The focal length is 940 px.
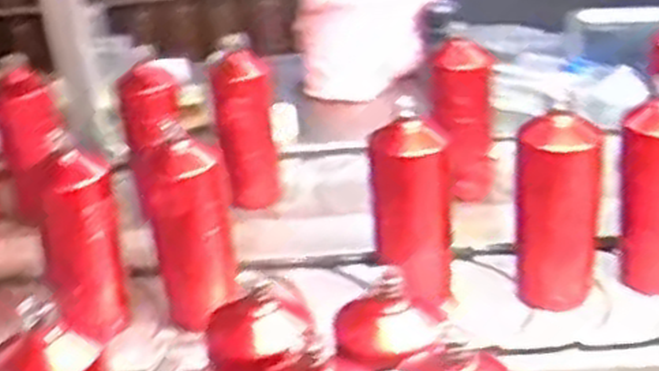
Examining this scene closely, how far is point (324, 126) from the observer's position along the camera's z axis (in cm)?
164.3

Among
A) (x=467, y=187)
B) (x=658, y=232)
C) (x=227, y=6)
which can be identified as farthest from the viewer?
(x=227, y=6)

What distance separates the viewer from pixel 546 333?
1.05 meters

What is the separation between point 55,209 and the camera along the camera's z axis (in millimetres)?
915

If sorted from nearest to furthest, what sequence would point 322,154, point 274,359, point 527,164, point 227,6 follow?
point 274,359 → point 527,164 → point 322,154 → point 227,6

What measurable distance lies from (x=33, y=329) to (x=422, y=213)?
0.42 metres

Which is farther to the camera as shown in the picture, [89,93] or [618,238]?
[89,93]

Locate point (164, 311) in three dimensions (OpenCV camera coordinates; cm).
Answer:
(-18.0, 13.7, 102.1)

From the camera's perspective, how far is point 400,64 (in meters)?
1.69

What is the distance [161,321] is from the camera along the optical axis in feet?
3.34

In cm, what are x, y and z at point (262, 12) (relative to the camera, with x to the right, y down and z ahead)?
(-15.5, -39.9, 218.3)

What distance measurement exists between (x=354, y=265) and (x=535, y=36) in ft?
3.12

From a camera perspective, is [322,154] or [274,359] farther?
[322,154]

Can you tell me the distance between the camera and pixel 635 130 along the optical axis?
0.94m

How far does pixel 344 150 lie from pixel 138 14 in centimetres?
112.9

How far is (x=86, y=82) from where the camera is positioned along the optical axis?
4.421 feet

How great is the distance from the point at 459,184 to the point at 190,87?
18.93 inches

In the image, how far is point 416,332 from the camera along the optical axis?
680mm

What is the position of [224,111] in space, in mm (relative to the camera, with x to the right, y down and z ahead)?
(-130, -92, 1163)

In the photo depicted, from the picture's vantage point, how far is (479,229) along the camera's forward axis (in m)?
1.15

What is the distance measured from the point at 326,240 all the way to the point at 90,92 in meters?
0.45

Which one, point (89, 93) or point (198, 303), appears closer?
point (198, 303)

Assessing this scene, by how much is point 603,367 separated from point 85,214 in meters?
0.51
